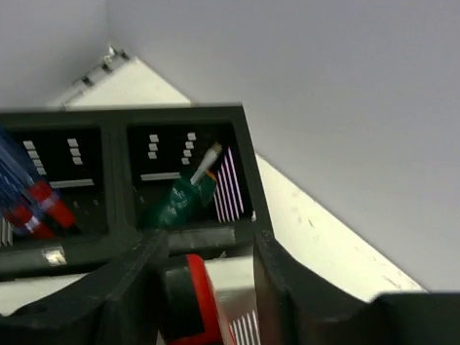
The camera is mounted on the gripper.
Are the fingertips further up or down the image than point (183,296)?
up
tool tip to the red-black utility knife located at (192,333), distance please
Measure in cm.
4.3
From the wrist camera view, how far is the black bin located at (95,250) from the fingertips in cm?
9.8
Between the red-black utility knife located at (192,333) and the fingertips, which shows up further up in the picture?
the fingertips
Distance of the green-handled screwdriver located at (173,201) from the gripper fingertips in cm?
13.9
